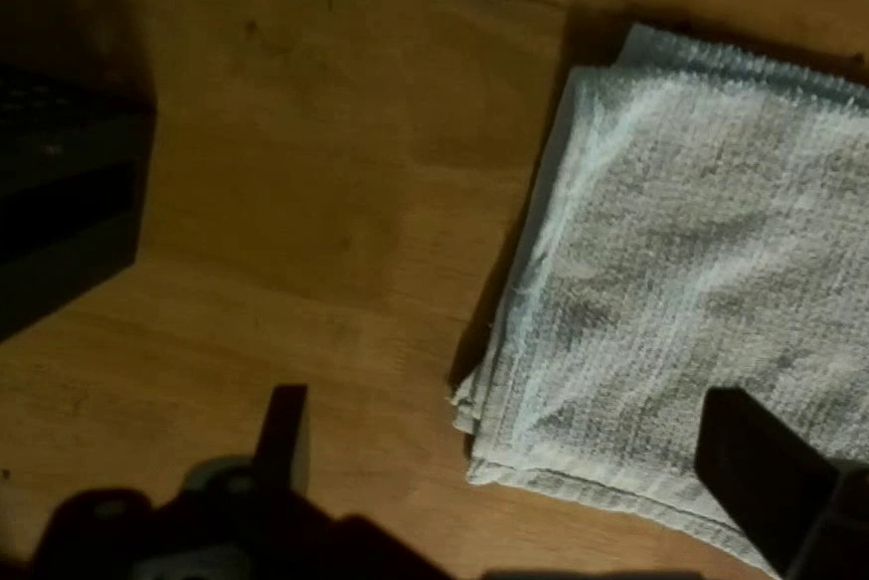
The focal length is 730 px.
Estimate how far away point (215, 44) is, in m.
0.328
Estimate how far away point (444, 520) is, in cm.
39.3
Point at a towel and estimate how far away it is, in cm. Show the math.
Position in the image: (761, 245)
Opposite edges: (663, 523), (824, 75)
Size in the image = sqrt((824 - 663)**2 + (523 - 75)**2) = 476 px
True size ~ 21.5 cm
Distance = focal length * true size / size in the image = 730 * 21.5 / 476 = 33.0 cm
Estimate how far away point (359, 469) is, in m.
0.391
